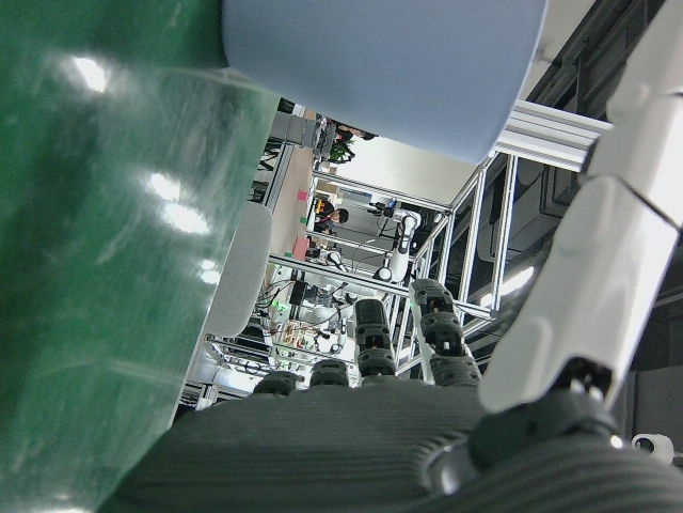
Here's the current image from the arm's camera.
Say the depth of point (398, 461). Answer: 9.6 cm
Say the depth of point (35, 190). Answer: 10.7 cm
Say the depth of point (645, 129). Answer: 9.7 cm
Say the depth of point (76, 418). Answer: 15.0 cm
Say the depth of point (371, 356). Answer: 24.9 cm
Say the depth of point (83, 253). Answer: 13.2 cm
